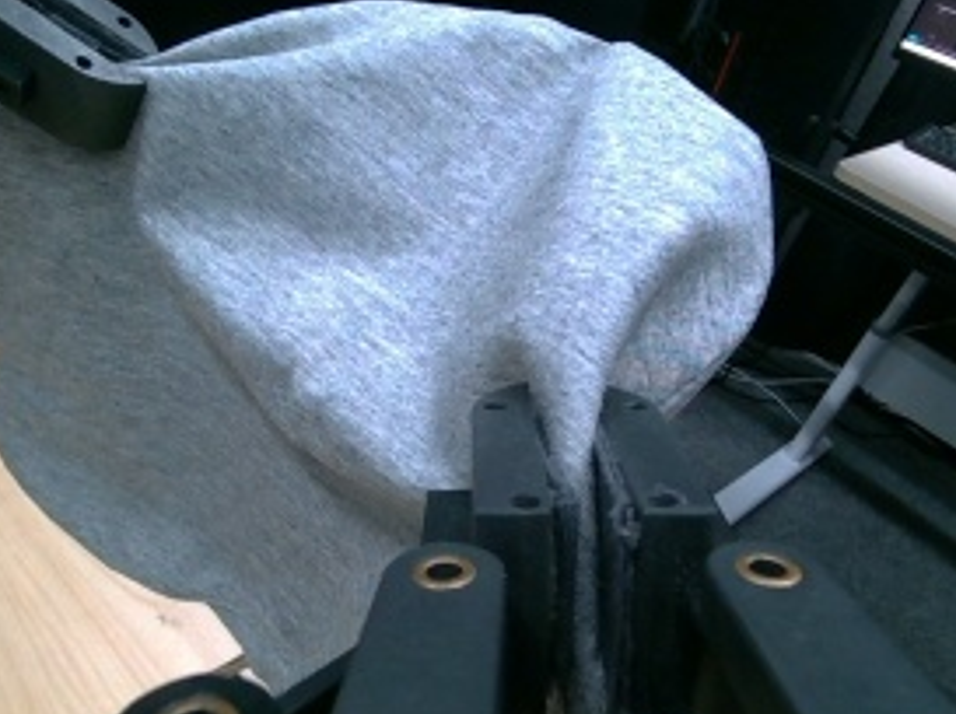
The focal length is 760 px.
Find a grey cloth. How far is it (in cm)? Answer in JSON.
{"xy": [428, 208], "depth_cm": 16.6}
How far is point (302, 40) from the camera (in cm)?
17.2
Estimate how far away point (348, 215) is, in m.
0.168
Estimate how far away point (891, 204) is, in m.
1.045
